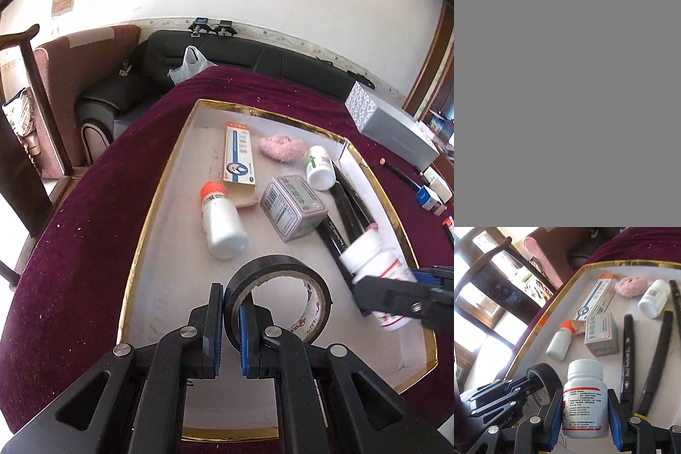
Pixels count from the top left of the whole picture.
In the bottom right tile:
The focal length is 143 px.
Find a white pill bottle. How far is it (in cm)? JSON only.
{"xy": [584, 402], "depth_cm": 9.4}
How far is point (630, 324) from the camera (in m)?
0.173
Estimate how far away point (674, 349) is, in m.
0.145
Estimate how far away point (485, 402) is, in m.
0.147
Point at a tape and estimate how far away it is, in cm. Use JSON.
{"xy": [545, 372], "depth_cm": 14.6}
